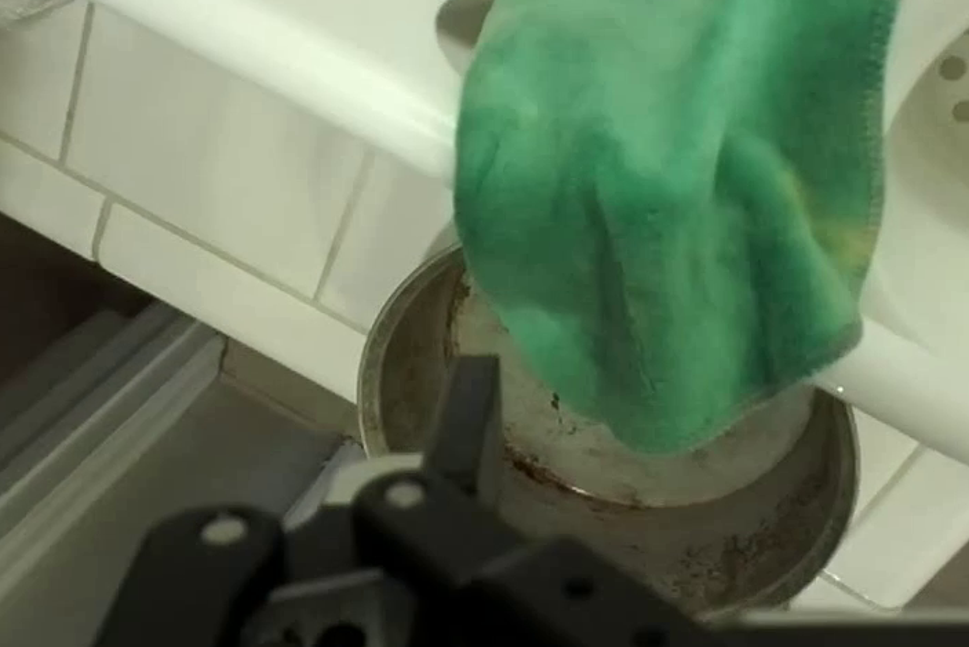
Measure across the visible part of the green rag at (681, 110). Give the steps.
Real span: about 7.9 cm
Edge pixels: (465, 88), (879, 131)
Span in the image = sqrt((879 - 465)^2 + (131 - 88)^2) = 416 px
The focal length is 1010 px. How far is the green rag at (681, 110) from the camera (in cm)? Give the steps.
Depth = focal length * real span / span in the image = 1010 * 7.9 / 416 = 19.2 cm
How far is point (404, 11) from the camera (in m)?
0.233
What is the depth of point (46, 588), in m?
1.142
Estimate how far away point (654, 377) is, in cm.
19.8
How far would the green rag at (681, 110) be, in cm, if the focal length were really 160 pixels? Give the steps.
Depth = focal length * real span / span in the image = 160 * 7.9 / 416 = 3.0 cm
